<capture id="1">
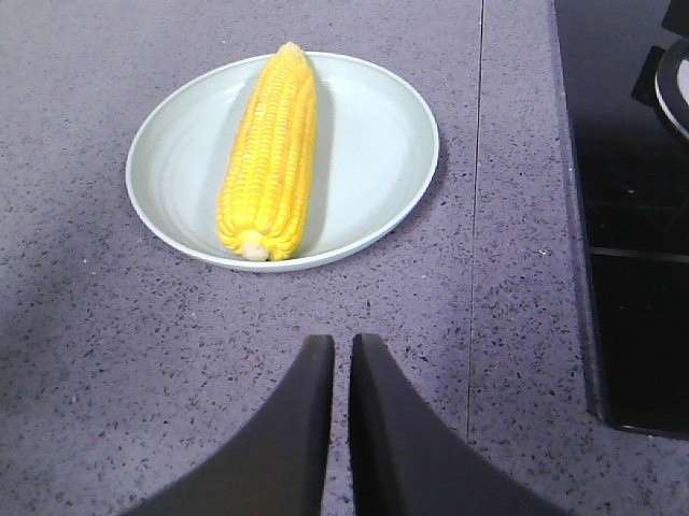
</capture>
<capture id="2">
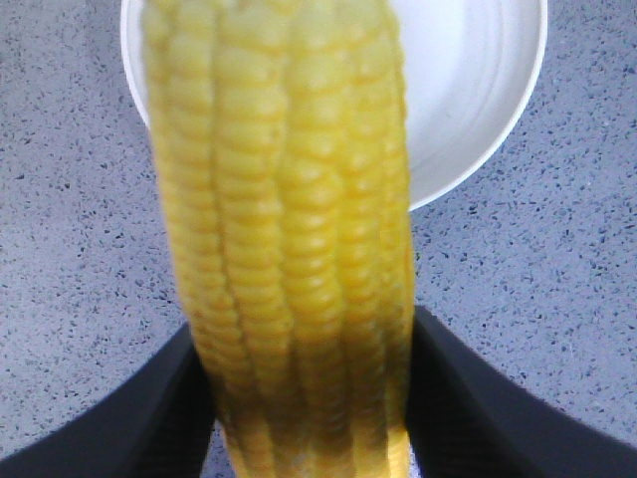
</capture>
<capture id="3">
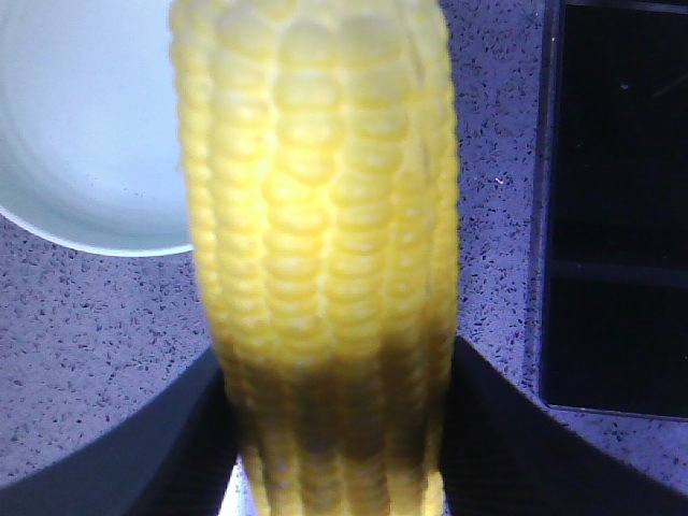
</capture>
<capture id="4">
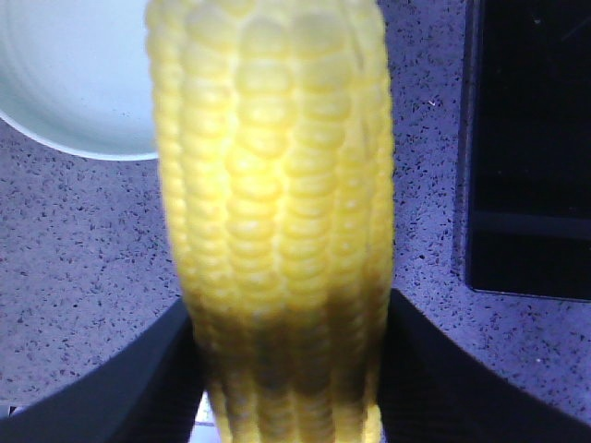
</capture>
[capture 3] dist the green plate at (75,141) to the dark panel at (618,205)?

It's about 25.1 cm.

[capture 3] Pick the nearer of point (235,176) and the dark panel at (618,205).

It's point (235,176).

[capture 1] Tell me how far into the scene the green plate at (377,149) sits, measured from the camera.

Close to 36.2 cm.

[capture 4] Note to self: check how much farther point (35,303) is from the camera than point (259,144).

17.7 cm, approximately.

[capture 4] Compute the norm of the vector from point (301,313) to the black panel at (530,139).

It comes to 21.0 cm.

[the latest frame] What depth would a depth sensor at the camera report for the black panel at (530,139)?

I'd estimate 24.3 cm.

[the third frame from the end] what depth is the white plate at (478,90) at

Depth: 23.8 cm.

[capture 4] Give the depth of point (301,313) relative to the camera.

Estimated at 8.1 cm.

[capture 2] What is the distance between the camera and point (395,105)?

8.0 cm or so.

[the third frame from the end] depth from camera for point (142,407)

The depth is 7.8 cm.

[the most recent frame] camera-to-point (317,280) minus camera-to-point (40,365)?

My estimate is -16.5 cm.

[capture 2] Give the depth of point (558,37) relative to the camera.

Looks like 24.4 cm.

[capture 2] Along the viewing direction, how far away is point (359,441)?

About 9.8 cm from the camera.

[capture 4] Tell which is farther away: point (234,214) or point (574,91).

Point (574,91), I'd say.

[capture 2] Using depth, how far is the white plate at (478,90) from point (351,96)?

Around 18.7 cm.

